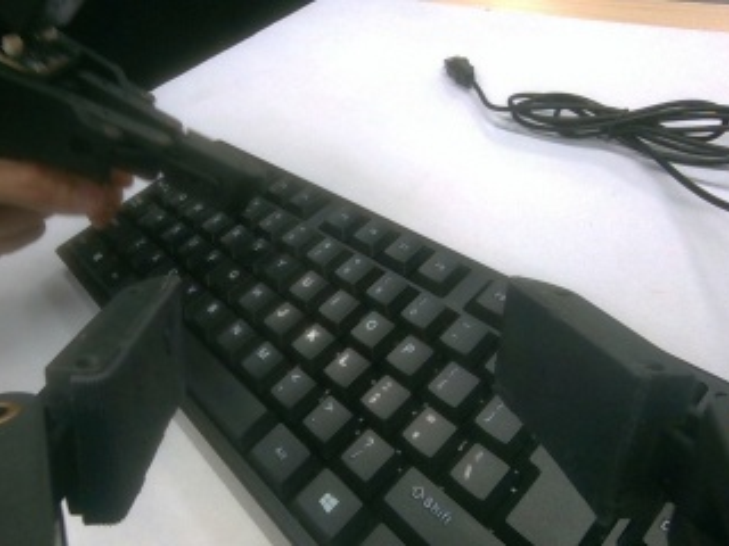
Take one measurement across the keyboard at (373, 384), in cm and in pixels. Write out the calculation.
Actual size ≈ 12.6 cm
Opposite edges: (247, 486), (506, 278)
Size in the image = √((506 − 247)² + (486 − 278)²) = 332 px
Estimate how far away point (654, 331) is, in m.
0.189
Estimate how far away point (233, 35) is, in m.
0.539
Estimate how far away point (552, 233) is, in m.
0.236
